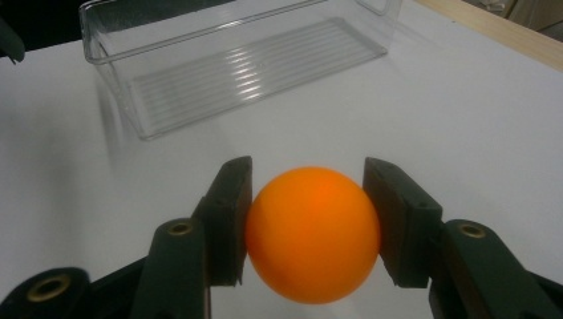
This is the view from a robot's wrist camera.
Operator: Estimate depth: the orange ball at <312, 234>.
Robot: Roughly 2.4 in.
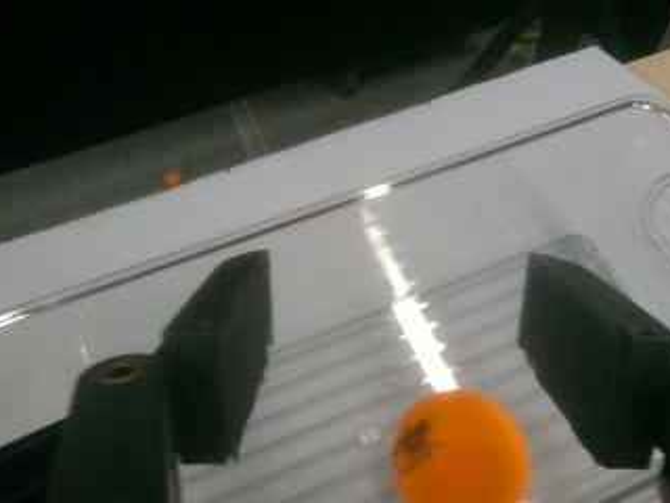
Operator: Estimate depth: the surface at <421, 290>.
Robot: Roughly 7.7 in.
